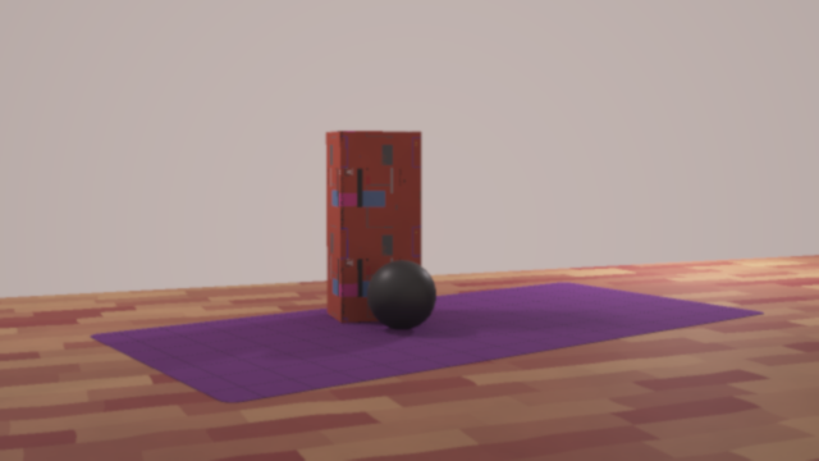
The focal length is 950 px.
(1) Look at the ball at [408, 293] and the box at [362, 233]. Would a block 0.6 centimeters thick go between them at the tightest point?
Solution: yes
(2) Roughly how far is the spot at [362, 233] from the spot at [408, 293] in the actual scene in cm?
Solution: 8.3 centimeters
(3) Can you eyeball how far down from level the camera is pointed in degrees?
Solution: 5 degrees
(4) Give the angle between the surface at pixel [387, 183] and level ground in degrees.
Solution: 90 degrees
